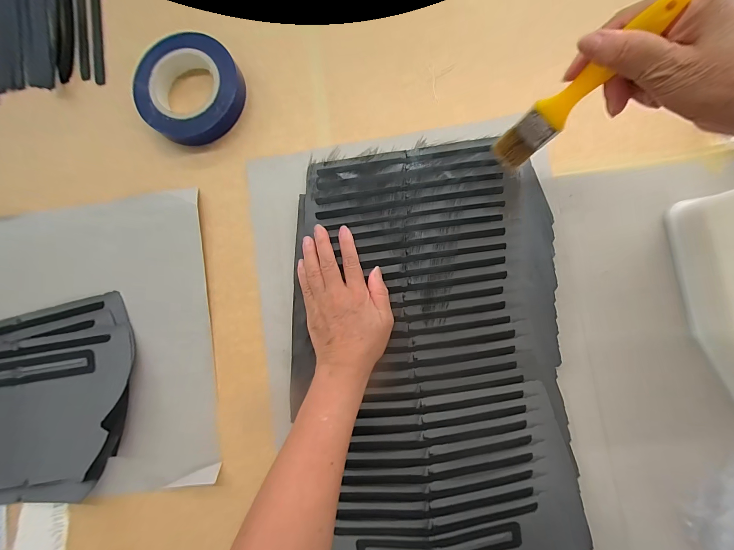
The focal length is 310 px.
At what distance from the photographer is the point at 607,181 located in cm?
36.5

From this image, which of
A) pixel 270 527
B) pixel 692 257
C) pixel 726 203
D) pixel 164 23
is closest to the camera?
pixel 270 527

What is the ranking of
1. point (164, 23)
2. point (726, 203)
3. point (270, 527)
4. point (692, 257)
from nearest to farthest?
point (270, 527) → point (726, 203) → point (692, 257) → point (164, 23)

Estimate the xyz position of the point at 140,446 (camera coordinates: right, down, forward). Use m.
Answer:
(-0.271, 0.205, 0.372)

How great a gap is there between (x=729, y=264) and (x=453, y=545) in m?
0.40

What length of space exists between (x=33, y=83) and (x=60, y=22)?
0.09 meters

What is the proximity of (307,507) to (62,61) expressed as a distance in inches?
24.48

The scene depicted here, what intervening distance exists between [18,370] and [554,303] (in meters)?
0.65

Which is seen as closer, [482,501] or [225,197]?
[482,501]

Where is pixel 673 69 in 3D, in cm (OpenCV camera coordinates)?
(20.2, -13.6, 20.5)

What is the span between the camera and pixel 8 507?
0.37 meters

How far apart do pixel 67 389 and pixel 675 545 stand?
2.426 feet

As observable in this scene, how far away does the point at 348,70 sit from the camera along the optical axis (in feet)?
1.30

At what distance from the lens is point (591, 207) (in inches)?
14.36

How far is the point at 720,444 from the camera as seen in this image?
0.32 m

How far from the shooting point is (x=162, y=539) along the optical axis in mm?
362

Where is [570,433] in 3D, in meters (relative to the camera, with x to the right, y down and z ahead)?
(0.220, 0.172, 0.336)

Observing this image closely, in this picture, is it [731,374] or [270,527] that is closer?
[270,527]

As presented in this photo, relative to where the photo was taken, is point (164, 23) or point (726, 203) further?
point (164, 23)

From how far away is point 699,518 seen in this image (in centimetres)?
31.7

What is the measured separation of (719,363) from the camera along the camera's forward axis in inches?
12.79

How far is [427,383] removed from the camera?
346 millimetres

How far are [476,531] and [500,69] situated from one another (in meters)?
0.53
